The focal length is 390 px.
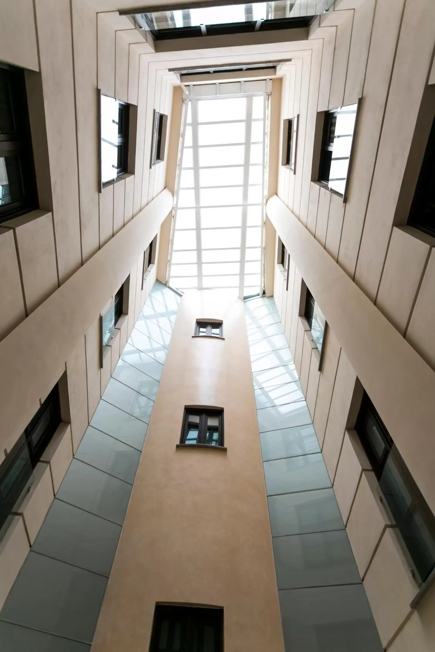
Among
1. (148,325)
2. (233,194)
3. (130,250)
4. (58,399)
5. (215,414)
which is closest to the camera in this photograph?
(58,399)

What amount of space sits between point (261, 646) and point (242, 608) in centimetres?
70

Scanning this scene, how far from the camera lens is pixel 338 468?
7.80 metres

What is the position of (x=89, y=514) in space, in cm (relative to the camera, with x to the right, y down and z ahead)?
(-288, 423, 877)

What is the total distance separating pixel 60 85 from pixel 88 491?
8.07m

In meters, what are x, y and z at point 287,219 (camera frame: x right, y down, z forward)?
(2.37, -3.57, 13.12)

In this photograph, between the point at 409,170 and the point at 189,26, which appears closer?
the point at 409,170

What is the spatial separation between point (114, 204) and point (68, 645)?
9.04 meters

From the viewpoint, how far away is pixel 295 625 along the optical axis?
25.4 feet

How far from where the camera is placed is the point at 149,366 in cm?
1438

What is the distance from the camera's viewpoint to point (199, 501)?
991 centimetres

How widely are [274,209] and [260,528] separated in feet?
38.5

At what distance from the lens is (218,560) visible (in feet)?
28.7

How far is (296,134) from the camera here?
42.4 feet

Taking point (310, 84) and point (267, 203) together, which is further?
point (267, 203)

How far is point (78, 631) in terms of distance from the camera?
7336 mm

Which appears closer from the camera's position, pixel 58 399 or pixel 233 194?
pixel 58 399

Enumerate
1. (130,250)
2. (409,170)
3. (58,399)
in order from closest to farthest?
(409,170), (58,399), (130,250)

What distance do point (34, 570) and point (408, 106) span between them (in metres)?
9.31

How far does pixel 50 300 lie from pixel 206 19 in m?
6.91

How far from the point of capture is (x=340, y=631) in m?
7.27

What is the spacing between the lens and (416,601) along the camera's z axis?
15.5 ft

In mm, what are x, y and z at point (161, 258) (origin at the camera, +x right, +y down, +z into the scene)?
(-2955, -3591, 20750)
